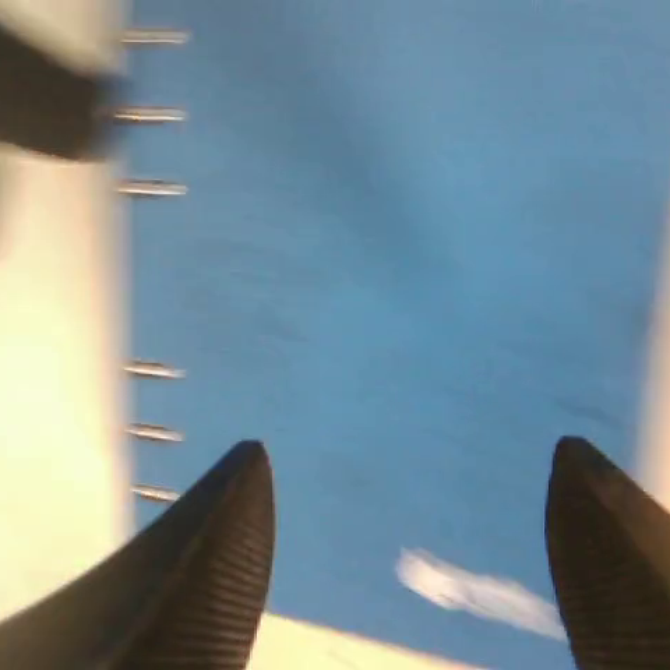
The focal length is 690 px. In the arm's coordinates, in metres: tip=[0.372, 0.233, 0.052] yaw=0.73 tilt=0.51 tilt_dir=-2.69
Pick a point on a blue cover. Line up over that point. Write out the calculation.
Blue cover: at (409, 251)
Spot straight below the gripper: (509, 394)
Gap right in the picture ~ -0.029 m
Gap up in the picture ~ 0.032 m
Picture right, in the arm's axes = (cos(yaw), sin(yaw)) = (cos(0.73), sin(0.73)) = (0.745, 0.667)
Picture up, in the arm's axes = (-sin(yaw), cos(yaw)) = (-0.667, 0.745)
Move = gap right * picture right + gap up * picture up = -0.029 * (0.745, 0.667) + 0.032 * (-0.667, 0.745) = (-0.043, 0.004) m
Goal = tip + move = (0.372, 0.233) + (-0.043, 0.004) = (0.329, 0.237) m
Length of the move = sqrt((-0.043)**2 + 0.004**2) = 0.043 m
Lined up before the move (within 0.02 m)? 0.043 >= 0.02, so no
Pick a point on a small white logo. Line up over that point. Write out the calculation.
Small white logo: at (472, 591)
Spot straight below the gripper: (509, 394)
Gap right in the picture ~ -0.008 m
Gap up in the picture ~ -0.059 m
Picture right, in the arm's axes = (cos(yaw), sin(yaw)) = (cos(0.73), sin(0.73)) = (0.745, 0.667)
Picture up, in the arm's axes = (-sin(yaw), cos(yaw)) = (-0.667, 0.745)
Move = gap right * picture right + gap up * picture up = -0.008 * (0.745, 0.667) + (-0.059) * (-0.667, 0.745) = (0.033, -0.049) m
Goal = tip + move = (0.372, 0.233) + (0.033, -0.049) = (0.405, 0.184) m
Length of the move = sqrt(0.033**2 + (-0.049)**2) = 0.059 m
Lined up before the move (within 0.02 m)? 0.059 >= 0.02, so no
